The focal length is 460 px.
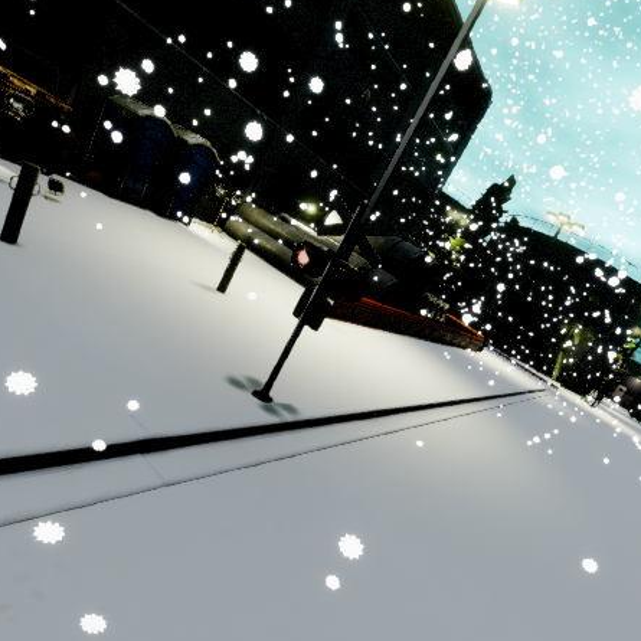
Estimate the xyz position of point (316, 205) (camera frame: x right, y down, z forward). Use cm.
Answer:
(-19, -607, 2581)

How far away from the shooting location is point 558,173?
5670 millimetres

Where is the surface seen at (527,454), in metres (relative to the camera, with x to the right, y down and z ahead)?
(5.75, 3.73, 12.22)

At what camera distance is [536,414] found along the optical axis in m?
20.2

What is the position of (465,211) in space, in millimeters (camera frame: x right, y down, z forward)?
(17863, -13050, 57623)

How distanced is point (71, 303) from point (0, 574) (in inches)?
159

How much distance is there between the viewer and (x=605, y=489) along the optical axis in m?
13.2

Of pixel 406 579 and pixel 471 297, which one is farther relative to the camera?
pixel 471 297

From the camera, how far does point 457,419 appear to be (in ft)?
38.8

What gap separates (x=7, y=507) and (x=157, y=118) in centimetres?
1474

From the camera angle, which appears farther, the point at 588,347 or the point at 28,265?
the point at 588,347

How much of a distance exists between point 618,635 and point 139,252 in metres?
11.1

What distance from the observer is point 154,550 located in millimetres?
3350

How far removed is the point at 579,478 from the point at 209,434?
39.9ft

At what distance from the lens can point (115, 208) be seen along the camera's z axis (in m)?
14.2

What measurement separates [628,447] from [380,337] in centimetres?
2169

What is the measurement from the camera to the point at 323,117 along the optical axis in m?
23.1

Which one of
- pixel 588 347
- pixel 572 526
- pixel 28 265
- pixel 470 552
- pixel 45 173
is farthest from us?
pixel 588 347

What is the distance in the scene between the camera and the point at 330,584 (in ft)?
10.3

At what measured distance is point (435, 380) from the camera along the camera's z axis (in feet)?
45.3

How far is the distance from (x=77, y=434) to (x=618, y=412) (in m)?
72.9

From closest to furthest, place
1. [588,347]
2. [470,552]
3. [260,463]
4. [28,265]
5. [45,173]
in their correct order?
[260,463]
[470,552]
[28,265]
[45,173]
[588,347]

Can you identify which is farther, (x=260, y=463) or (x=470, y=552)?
(x=470, y=552)
